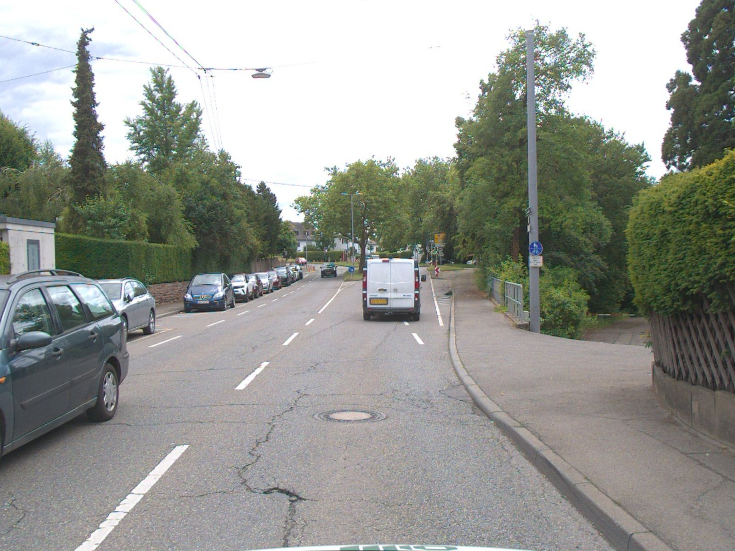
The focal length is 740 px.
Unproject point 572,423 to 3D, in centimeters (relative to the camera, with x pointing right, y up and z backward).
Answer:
(188, -129, -684)

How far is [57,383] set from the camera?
6.28 metres

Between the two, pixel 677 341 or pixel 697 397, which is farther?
pixel 677 341

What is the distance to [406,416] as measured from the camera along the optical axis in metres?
7.79

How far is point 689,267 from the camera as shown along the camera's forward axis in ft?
21.3

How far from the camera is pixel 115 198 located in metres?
36.6

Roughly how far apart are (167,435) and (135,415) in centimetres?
117

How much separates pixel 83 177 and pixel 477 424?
30463 mm

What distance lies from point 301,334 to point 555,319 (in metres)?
13.0

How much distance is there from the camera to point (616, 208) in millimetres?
57460

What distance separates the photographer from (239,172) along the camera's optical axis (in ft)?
187

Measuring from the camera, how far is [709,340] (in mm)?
6665

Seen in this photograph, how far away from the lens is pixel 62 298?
23.0 feet

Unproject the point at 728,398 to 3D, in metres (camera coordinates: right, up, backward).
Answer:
(2.93, -0.95, -6.07)

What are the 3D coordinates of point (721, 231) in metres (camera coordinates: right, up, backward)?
(2.78, 0.33, -5.86)

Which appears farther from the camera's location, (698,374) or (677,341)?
(677,341)

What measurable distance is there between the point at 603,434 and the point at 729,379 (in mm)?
1133

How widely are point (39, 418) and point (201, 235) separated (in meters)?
36.7

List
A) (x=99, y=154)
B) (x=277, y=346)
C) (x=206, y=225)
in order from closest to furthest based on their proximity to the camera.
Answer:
1. (x=277, y=346)
2. (x=99, y=154)
3. (x=206, y=225)

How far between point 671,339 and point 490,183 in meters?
28.0

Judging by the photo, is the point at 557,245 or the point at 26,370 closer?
the point at 26,370

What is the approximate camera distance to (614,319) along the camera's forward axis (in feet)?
204

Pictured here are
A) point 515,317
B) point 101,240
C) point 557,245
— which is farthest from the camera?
point 557,245
